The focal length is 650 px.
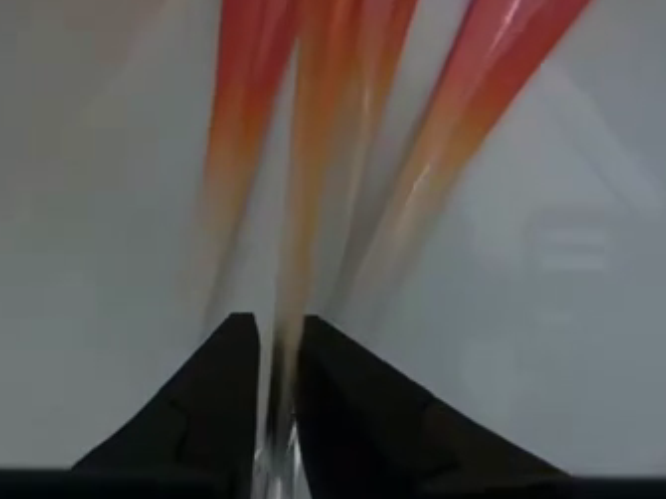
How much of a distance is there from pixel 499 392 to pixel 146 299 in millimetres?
64

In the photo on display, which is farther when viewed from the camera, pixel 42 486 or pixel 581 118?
pixel 581 118

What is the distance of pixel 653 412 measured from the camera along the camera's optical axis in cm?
11.6

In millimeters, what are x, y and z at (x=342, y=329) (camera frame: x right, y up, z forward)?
(1, -14, 116)

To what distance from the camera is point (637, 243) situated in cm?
10.9

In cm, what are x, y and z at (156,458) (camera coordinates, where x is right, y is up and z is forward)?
(-1.7, -2.0, 5.9)

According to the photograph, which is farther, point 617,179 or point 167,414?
point 617,179

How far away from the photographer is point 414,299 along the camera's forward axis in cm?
11.5

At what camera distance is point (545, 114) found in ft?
0.351

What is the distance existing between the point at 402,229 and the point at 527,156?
0.074 ft

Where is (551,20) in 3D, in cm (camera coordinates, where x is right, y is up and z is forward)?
(3.3, 3.5, 10.4)

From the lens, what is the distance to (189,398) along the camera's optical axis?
7.2cm

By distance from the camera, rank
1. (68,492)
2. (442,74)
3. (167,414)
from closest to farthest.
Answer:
(68,492) → (167,414) → (442,74)

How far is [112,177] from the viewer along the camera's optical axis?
11.0 cm

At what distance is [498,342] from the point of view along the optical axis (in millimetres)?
115

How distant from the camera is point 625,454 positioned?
0.118 metres

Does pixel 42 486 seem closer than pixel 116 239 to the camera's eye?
Yes

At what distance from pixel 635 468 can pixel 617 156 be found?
0.180 ft

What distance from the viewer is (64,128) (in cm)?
10.8

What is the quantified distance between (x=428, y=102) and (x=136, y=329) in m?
0.065

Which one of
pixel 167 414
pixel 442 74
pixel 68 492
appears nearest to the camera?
pixel 68 492
